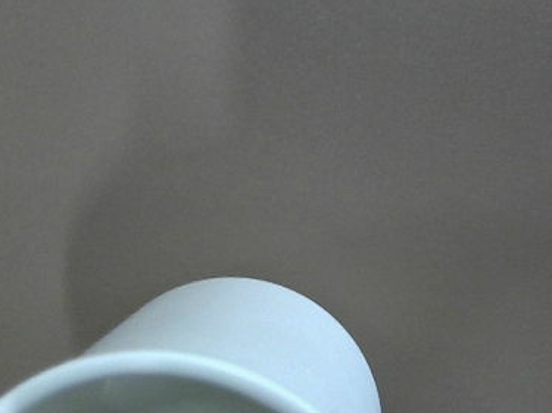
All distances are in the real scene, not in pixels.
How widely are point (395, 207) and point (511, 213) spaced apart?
3.5cm

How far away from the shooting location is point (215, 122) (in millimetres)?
208

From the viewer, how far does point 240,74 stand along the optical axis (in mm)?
205

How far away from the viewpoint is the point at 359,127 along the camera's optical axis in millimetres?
203

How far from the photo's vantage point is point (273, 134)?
20.6cm

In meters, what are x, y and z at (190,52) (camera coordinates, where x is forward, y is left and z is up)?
(0.207, 0.026, 0.047)

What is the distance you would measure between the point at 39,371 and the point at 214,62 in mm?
114

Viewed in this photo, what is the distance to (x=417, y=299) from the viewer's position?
0.678ft

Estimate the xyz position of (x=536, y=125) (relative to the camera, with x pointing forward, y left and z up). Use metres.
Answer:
(0.196, -0.077, 0.024)

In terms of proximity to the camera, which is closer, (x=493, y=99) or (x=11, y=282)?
(x=493, y=99)

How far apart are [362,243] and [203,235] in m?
0.049

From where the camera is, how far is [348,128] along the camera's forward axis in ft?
0.667

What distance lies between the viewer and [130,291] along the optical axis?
21.8 centimetres

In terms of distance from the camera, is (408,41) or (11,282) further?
(11,282)

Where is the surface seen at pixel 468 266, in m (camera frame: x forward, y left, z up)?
(0.204, -0.058, -0.018)

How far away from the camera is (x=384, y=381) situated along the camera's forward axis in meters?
0.212

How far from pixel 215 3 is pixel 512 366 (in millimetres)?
143

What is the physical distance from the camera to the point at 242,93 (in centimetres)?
20.6

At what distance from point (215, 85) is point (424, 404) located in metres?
0.117

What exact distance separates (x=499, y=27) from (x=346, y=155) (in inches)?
2.31
